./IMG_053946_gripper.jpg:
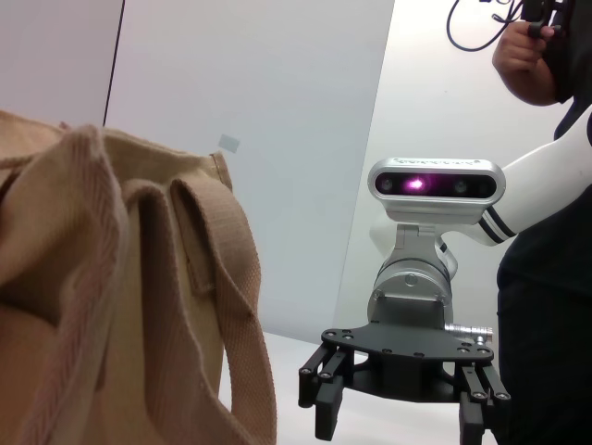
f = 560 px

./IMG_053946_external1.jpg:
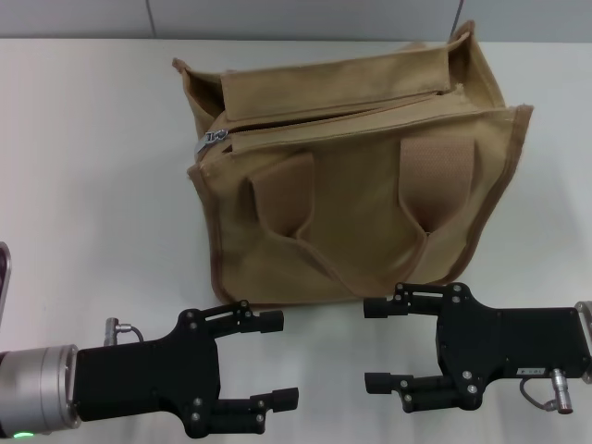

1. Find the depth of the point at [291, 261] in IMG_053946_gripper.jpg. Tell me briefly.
About 844 millimeters from the camera.
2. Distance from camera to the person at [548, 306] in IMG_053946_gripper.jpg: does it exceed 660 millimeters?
Yes.
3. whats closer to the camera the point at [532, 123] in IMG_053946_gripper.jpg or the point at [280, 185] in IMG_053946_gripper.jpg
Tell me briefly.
Should be the point at [280, 185] in IMG_053946_gripper.jpg.
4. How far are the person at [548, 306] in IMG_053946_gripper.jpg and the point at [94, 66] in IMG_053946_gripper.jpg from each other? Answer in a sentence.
I get 776 millimeters.
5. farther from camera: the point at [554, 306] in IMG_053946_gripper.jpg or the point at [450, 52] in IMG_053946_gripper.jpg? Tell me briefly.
the point at [450, 52] in IMG_053946_gripper.jpg
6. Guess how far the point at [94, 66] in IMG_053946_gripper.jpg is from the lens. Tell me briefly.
About 845 millimeters from the camera.
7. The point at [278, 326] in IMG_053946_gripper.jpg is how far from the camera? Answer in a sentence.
That's 854 millimeters.
